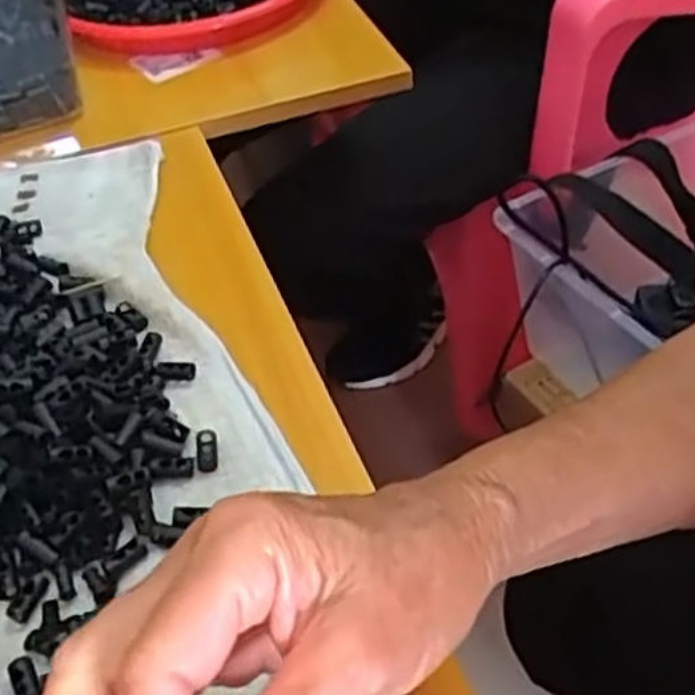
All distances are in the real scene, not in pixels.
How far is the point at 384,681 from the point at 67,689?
0.083 metres

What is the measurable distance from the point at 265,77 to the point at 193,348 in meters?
0.346

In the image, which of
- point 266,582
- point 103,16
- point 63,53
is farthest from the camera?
point 103,16

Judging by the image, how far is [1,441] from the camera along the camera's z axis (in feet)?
1.268

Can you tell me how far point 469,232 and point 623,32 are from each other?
0.246 metres

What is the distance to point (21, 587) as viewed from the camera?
36.9 cm

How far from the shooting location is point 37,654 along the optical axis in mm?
348

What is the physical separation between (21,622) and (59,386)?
103mm

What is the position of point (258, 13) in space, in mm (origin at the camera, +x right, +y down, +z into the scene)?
(-67, -251, 684)

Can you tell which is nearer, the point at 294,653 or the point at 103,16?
the point at 294,653

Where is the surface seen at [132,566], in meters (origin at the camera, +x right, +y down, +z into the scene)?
(-0.086, 0.087, 0.371)

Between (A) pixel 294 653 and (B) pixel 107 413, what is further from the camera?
(B) pixel 107 413

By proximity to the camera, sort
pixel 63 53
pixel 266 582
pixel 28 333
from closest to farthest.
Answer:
pixel 266 582, pixel 28 333, pixel 63 53

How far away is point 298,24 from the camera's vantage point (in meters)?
0.713

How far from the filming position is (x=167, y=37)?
676 millimetres

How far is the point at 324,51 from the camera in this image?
742mm

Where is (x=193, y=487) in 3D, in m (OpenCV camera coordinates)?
(-0.066, 0.060, 0.399)

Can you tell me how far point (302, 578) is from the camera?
0.249 m

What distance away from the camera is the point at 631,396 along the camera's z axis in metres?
0.345

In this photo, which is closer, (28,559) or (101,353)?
(28,559)

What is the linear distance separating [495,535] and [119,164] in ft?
1.283

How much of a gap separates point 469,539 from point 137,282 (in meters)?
0.265

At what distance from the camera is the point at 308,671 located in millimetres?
239
